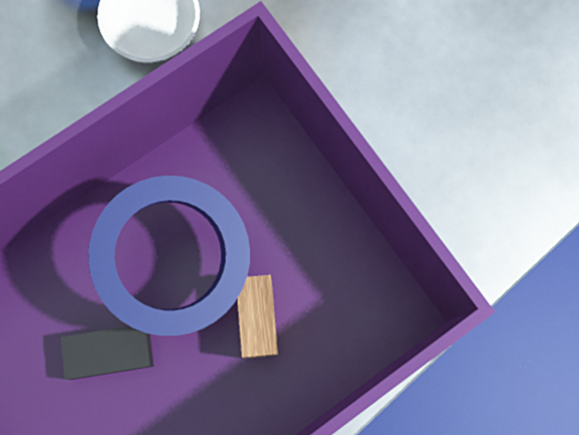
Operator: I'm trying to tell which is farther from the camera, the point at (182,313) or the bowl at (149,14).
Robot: The bowl at (149,14).
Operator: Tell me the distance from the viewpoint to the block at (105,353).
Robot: ~25.1 inches.
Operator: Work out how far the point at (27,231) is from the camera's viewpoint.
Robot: ~26.4 inches.
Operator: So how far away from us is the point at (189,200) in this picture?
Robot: ~23.6 inches.
